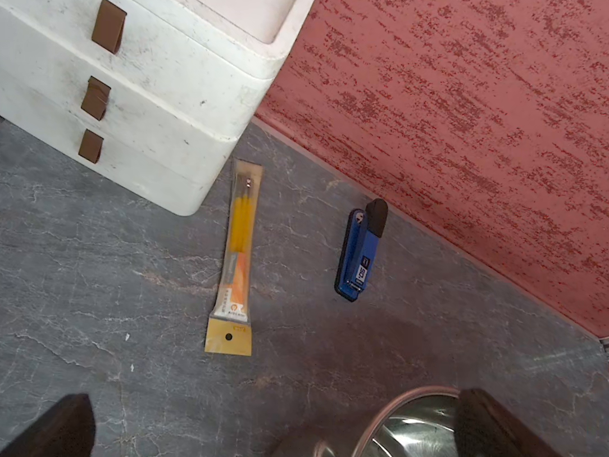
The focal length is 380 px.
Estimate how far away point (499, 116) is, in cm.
54.8
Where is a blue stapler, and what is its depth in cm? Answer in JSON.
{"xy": [366, 224], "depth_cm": 57.0}
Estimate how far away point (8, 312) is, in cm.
35.3
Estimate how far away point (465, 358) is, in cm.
59.0
